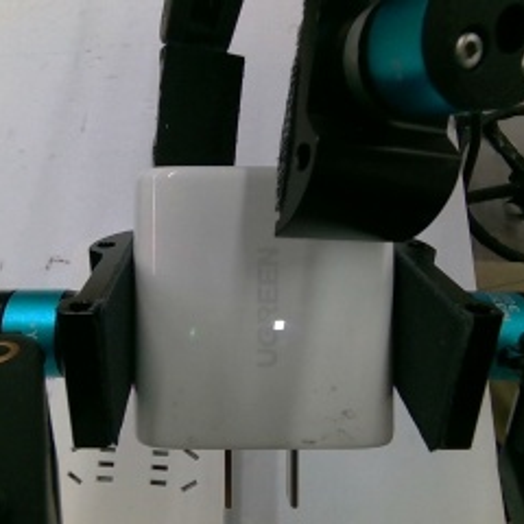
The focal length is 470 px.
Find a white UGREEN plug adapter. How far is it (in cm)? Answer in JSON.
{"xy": [263, 308], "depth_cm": 8.7}
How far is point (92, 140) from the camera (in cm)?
31.4
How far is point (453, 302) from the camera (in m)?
0.075
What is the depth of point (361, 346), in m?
0.087
